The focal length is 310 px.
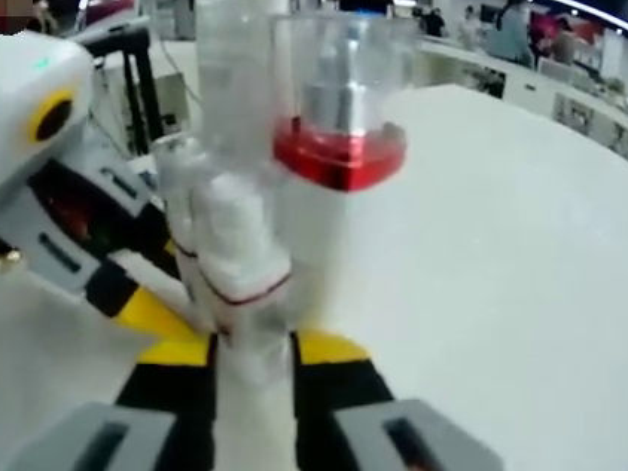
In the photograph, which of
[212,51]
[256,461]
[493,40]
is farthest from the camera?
[493,40]

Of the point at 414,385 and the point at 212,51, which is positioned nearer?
the point at 212,51

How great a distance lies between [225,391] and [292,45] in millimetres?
166

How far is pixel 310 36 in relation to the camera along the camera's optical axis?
7.6cm

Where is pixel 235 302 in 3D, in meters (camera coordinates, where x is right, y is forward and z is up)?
(-0.026, 0.102, -0.023)

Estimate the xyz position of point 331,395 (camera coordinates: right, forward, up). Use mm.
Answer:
(6, 75, -42)

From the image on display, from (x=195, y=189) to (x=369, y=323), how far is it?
14.5 cm

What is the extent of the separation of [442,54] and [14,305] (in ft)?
8.379

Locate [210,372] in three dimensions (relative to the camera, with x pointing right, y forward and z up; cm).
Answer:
(-2.9, 8.5, -4.3)

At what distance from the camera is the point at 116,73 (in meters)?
1.208

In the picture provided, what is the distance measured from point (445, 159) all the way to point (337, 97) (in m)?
0.359

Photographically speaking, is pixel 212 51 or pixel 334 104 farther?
pixel 212 51

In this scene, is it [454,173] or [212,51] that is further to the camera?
[454,173]

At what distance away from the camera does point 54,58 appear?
2.85 inches

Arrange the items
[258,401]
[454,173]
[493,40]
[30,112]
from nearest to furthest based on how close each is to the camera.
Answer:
[30,112] → [258,401] → [454,173] → [493,40]

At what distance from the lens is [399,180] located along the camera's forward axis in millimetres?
339

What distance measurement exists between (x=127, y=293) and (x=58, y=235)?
4.5 cm

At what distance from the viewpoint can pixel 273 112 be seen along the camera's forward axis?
0.100m

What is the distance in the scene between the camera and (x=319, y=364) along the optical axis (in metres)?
0.091

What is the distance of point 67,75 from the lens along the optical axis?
79mm

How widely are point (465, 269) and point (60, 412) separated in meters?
0.299

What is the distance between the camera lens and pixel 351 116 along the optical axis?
8.5 centimetres

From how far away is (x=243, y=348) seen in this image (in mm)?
122
